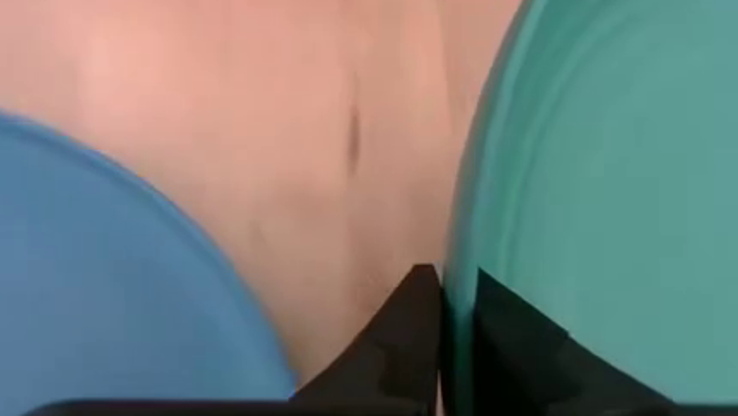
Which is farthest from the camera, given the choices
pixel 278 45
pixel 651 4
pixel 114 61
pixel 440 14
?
pixel 440 14

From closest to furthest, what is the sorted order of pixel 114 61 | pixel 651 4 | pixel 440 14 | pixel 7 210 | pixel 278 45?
pixel 651 4, pixel 7 210, pixel 114 61, pixel 278 45, pixel 440 14

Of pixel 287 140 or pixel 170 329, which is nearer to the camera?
pixel 170 329

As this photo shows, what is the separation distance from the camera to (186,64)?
219mm

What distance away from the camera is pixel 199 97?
0.216m

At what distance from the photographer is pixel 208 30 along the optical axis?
22.6 centimetres

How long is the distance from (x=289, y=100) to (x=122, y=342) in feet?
0.354

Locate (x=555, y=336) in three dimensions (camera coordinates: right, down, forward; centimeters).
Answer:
(2.5, 1.7, 7.4)

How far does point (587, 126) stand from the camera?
0.127 m

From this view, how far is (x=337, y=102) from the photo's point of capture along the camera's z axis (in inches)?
9.11

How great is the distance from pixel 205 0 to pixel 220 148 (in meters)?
0.066

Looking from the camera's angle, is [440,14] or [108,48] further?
[440,14]

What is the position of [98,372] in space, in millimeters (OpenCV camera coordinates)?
(-84, 51, 178)

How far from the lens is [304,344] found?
201 millimetres

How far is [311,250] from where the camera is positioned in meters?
0.211

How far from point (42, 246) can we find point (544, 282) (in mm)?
156

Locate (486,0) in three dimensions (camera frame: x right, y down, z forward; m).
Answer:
(0.058, -0.102, 0.269)

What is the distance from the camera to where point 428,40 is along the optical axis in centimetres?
25.3

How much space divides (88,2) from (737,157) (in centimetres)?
22.8

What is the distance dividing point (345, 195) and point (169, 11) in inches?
4.05

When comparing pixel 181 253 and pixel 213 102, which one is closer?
pixel 181 253

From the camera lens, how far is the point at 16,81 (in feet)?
0.656

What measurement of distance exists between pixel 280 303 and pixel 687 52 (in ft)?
0.492
